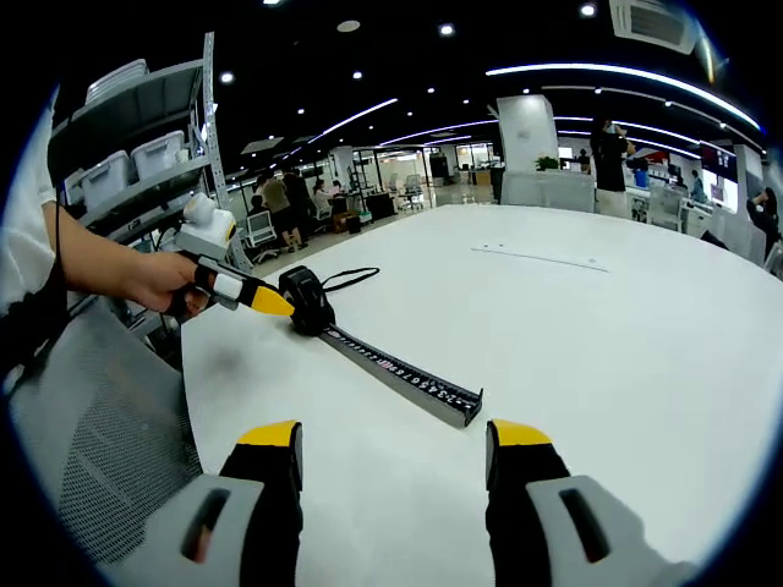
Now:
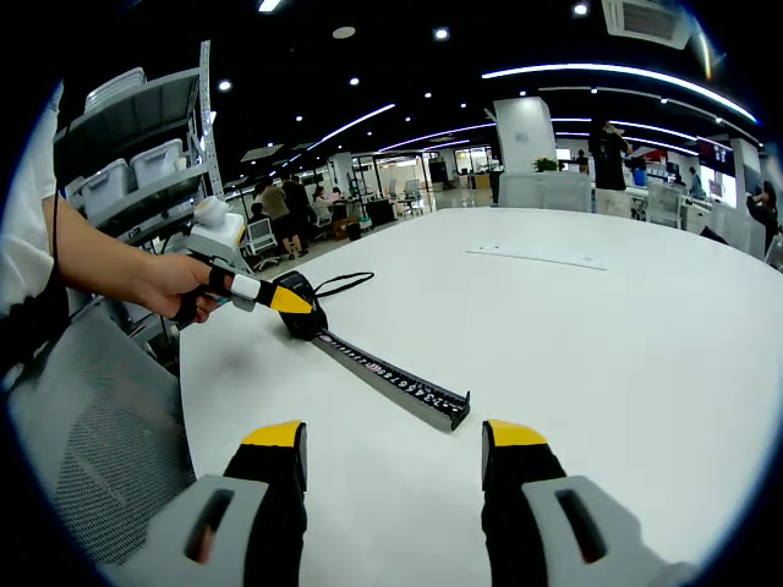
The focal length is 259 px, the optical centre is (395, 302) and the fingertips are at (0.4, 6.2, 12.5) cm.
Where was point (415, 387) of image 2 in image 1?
[428, 383]
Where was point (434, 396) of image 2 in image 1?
[448, 393]
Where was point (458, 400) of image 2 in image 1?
[471, 397]
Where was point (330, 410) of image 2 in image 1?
[338, 407]
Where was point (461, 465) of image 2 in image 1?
[468, 464]
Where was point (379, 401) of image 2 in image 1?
[391, 398]
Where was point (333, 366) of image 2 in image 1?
[343, 362]
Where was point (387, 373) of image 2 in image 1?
[399, 370]
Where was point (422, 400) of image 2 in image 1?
[436, 397]
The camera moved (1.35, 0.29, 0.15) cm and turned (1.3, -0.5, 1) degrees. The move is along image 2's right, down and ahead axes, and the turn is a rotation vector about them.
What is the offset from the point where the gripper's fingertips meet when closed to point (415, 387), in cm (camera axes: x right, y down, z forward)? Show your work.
In image 1: (428, 383)
Lens distortion: small
With the camera's turn undone = (428, 383) rotated by (-1.3, 0.5, -1) degrees = (432, 389)
Parallax in x = 432 − 415 = 17 px
Pixels from centre = 432 − 395 = 37 px
Depth = (focal length × move right − pixels from centre × move ahead) ÷ parallax = (259 × 1.35 − 37 × 0.15) ÷ 17 = (349.65 − 5.55) ÷ 17 = 344.1 ÷ 17 = 20.2 cm
Right of the camera ≈ 1.6 cm
Down from the camera ≈ 6.9 cm
Offset = (right, down, depth) − fingertips = (1.6, 6.9, 20.2) − (0.4, 6.2, 12.5) = (1.2, 0.7, 7.7) cm
Between the fingers? no
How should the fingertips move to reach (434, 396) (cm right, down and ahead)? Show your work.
In image 1: (448, 393)
Lens distortion: small
With the camera's turn undone = (448, 393) rotated by (-1.3, 0.5, -1) degrees = (452, 399)
Parallax in x = 452 − 434 = 18 px
Pixels from centre = 452 − 395 = 57 px
Depth = (focal length × move right − pixels from centre × move ahead) ÷ parallax = (259 × 1.35 − 57 × 0.15) ÷ 18 = (349.65 − 8.55) ÷ 18 = 341.1 ÷ 18 = 19.0 cm
Right of the camera ≈ 3.0 cm
Down from the camera ≈ 7.3 cm
Offset = (right, down, depth) − fingertips = (3.0, 7.3, 19.0) − (0.4, 6.2, 12.5) = (2.6, 1.1, 6.5) cm
Between the fingers? no
